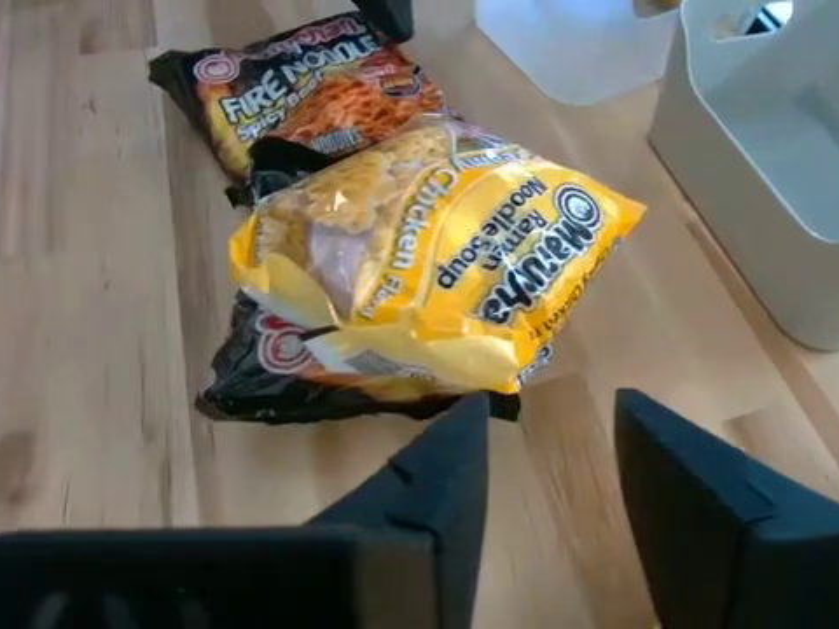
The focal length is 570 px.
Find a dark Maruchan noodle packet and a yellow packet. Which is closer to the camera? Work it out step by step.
Dark Maruchan noodle packet: pixel (315, 89), depth ≈ 30.0 cm
Yellow packet: pixel (432, 250), depth ≈ 20.4 cm
Comparison: 20.4 < 30.0
Closer to the camera: yellow packet
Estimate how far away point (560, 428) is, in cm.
25.2
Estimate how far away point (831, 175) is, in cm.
35.2
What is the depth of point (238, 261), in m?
0.196
